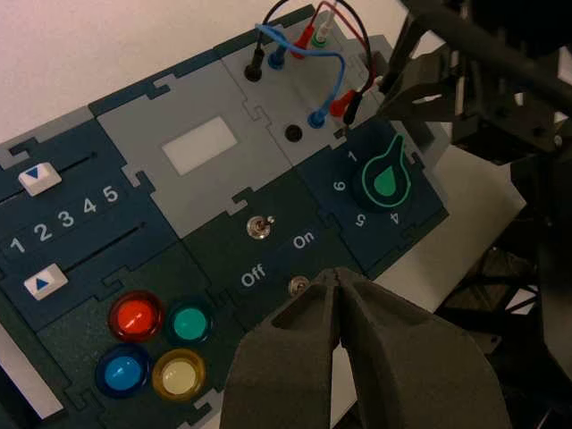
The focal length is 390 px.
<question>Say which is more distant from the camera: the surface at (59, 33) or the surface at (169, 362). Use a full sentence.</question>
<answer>Of the surface at (59, 33) and the surface at (169, 362), the one farther from the camera is the surface at (59, 33).</answer>
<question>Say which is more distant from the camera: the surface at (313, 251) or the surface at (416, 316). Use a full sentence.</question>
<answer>Of the surface at (313, 251) and the surface at (416, 316), the one farther from the camera is the surface at (313, 251).</answer>
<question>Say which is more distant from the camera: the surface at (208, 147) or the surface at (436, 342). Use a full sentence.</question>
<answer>Of the surface at (208, 147) and the surface at (436, 342), the one farther from the camera is the surface at (208, 147).</answer>
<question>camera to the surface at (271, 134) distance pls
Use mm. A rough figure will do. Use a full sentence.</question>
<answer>From the look of it, the surface at (271, 134) is 299 mm from the camera.</answer>
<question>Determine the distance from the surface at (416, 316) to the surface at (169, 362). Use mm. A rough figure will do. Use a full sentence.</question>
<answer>The actual distance between the surface at (416, 316) and the surface at (169, 362) is close to 203 mm.</answer>
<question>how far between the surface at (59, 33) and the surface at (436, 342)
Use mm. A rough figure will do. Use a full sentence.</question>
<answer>The surface at (436, 342) lies at a distance from the surface at (59, 33) of about 393 mm.</answer>
